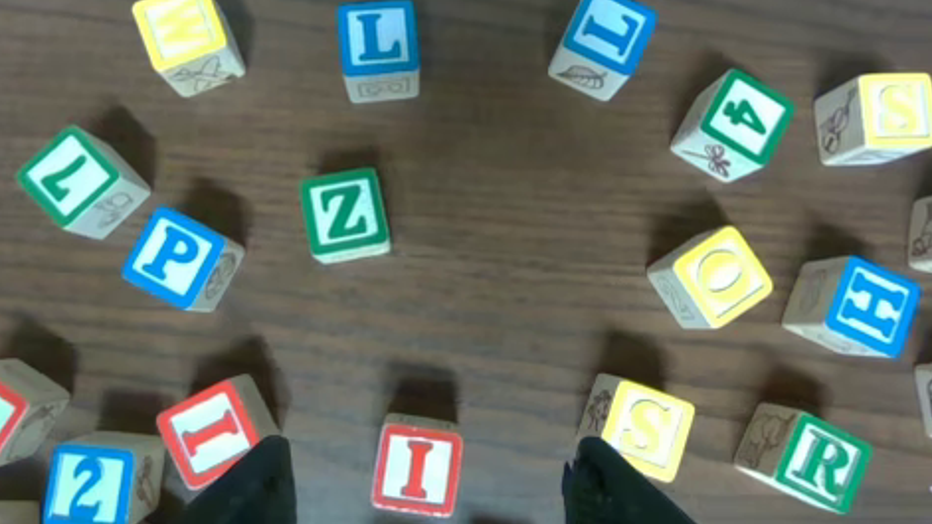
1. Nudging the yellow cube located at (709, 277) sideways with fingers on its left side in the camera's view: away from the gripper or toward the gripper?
away from the gripper
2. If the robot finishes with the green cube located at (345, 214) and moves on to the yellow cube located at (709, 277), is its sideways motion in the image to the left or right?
right
